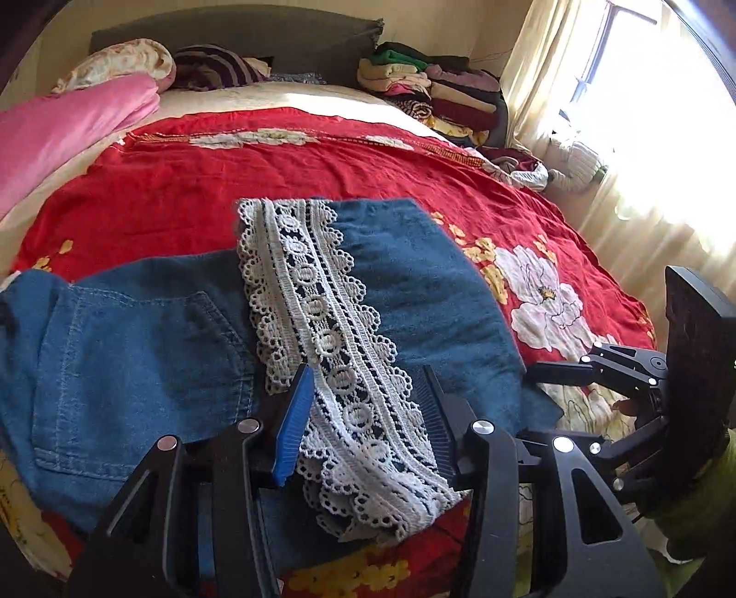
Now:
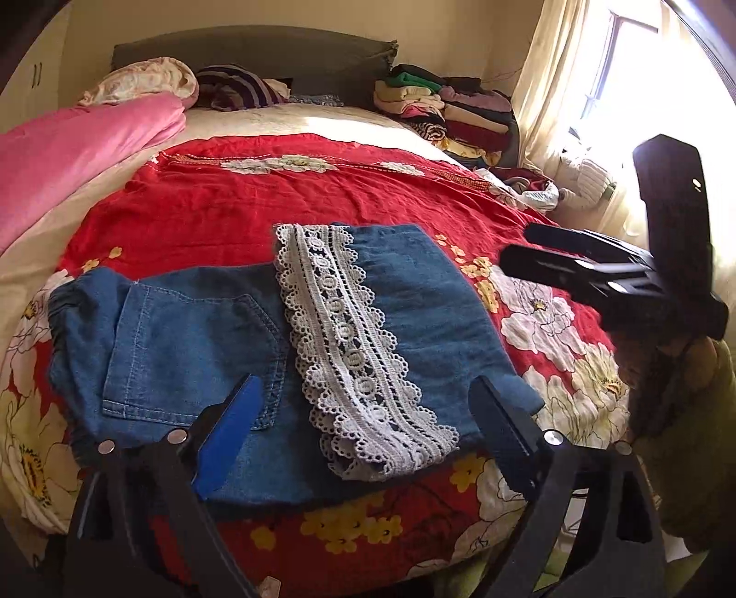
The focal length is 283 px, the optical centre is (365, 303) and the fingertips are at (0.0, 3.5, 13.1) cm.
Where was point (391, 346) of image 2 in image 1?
[390, 357]
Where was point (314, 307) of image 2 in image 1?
[287, 309]
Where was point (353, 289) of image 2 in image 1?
[339, 281]
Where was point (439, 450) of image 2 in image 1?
[459, 491]
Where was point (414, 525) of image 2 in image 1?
[425, 566]
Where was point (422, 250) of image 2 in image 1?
[421, 229]
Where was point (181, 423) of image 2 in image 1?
[123, 477]
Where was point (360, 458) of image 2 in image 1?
[362, 522]
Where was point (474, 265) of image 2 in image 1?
[476, 247]
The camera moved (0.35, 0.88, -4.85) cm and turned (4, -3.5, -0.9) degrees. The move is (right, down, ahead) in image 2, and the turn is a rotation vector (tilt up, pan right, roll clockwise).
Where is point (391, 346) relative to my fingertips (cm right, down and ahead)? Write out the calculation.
Match in image 1: (390, 357)
Lens distortion: small
Without the rotation = (390, 357) rotated by (-4, 3.5, 0.9) degrees = (407, 379)
Shift in y = 379 - 346 = 33 px
Pixels from centre = 379 - 303 = 76 px
Depth = (focal length * move down - pixels from centre * move ahead) / shift = (283 * 0.88 - 76 * (-4.85)) / 33 = (249.04 - (-368.6)) / 33 = 617.64 / 33 = 18.7 cm
Right of the camera = (x - centre x) * depth / focal length = (391 - 365) * 18.7 / 283 = 1.7 cm
Down from the camera = (y - centre y) * depth / focal length = (346 - 303) * 18.7 / 283 = 2.8 cm
Offset = (right, down, depth) - fingertips = (1.7, 2.8, 18.7) - (0.0, 3.5, 13.1) = (1.7, -0.7, 5.6) cm
Between the fingers? no
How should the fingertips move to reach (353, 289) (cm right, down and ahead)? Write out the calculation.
Match in image 1: (339, 281)
Lens distortion: small
Without the rotation = (339, 281) rotated by (-4, 3.5, 0.9) degrees = (357, 301)
Shift in y = 301 - 289 = 12 px
Pixels from centre = 301 - 303 = -2 px
Depth = (focal length * move down - pixels from centre * move ahead) / shift = (283 * 0.88 - (-2) * (-4.85)) / 12 = (249.04 - 9.7) / 12 = 239.34 / 12 = 19.9 cm
Right of the camera = (x - centre x) * depth / focal length = (353 - 365) * 19.9 / 283 = -0.8 cm
Down from the camera = (y - centre y) * depth / focal length = (289 - 303) * 19.9 / 283 = -1.0 cm
Offset = (right, down, depth) - fingertips = (-0.8, -1.0, 19.9) - (0.0, 3.5, 13.1) = (-0.8, -4.5, 6.8) cm
Between the fingers? no
